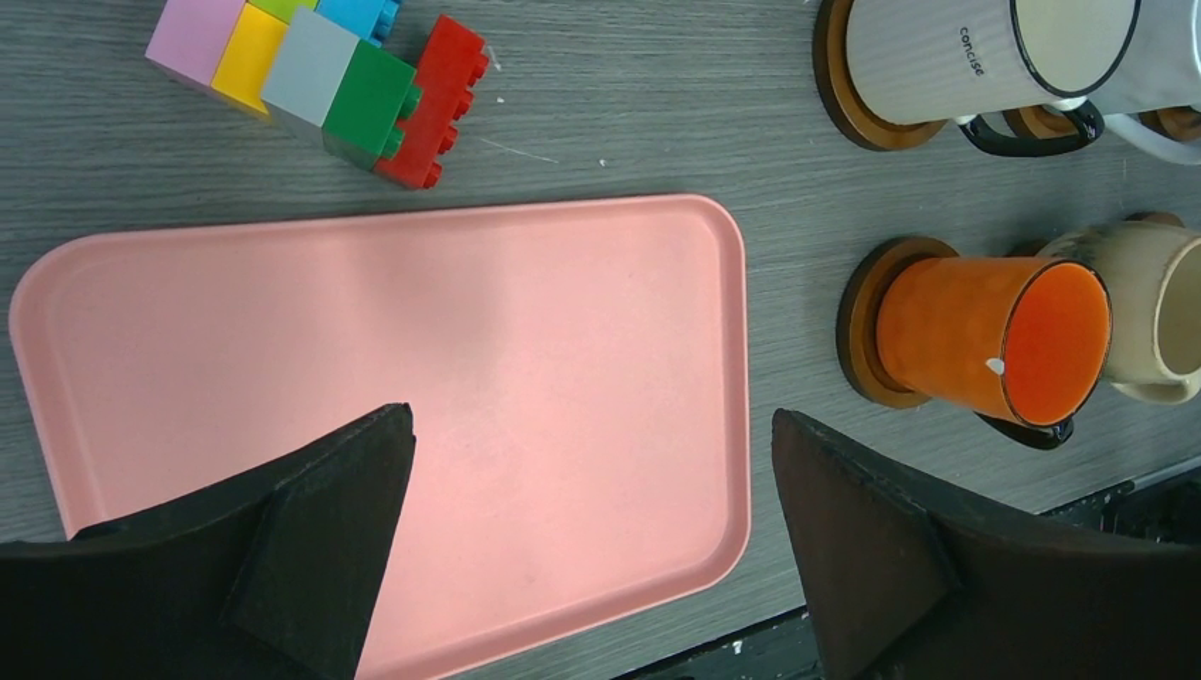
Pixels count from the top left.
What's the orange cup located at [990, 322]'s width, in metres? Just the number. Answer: 0.080
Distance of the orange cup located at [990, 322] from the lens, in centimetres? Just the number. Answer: 30.0
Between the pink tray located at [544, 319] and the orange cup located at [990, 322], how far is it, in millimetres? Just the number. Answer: 220
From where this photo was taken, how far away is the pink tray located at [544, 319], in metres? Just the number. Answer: 0.299
